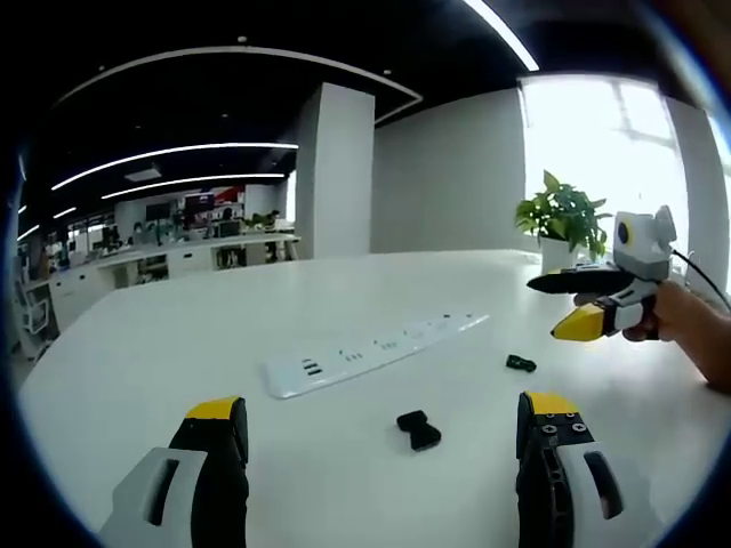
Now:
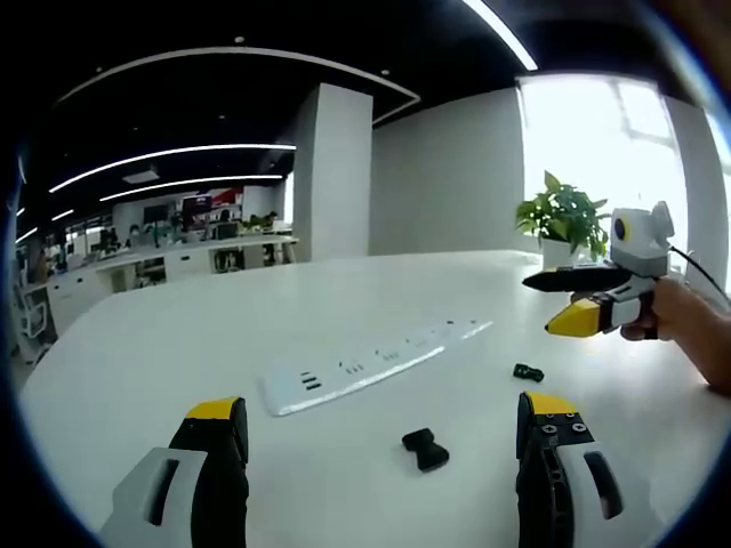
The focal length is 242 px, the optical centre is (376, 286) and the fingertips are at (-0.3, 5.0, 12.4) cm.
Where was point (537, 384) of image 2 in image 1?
[530, 375]
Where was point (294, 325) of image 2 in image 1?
[295, 318]
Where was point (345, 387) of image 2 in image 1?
[345, 373]
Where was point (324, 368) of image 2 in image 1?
[325, 355]
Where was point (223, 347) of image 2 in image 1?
[226, 338]
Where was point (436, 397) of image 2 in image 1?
[432, 384]
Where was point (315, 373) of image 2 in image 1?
[316, 360]
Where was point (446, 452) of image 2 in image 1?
[439, 433]
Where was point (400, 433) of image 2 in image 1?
[395, 414]
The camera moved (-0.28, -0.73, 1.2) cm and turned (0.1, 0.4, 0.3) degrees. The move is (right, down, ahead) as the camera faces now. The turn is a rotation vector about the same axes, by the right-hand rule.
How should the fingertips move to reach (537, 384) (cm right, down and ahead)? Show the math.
Same point in image 1: (530, 375)
Lens distortion: too large to triangulate
Depth by eye ~ 17.8 cm
Right of the camera ~ 15.3 cm
Down from the camera ~ 9.3 cm
From the fingertips = (right, down, depth) - fingertips = (15.3, 9.3, 17.8) - (-0.3, 5.0, 12.4) = (15.6, 4.3, 5.4) cm
Is that point where the fingertips would close? no
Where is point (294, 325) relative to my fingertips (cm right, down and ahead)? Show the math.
Same point in image 1: (295, 318)
Lens distortion: small
Corrected for the turn = (295, 318) rotated by (-0.1, -0.4, -0.3) degrees = (293, 319)
Shift in y = 319 - 325 = -6 px, too small to triangulate
Depth by eye ~ 29.4 cm
Right of the camera ~ -10.5 cm
Down from the camera ~ 5.1 cm
From the fingertips = (right, down, depth) - fingertips = (-10.5, 5.1, 29.4) - (-0.3, 5.0, 12.4) = (-10.2, 0.1, 17.0) cm
Is that point where the fingertips would close? no
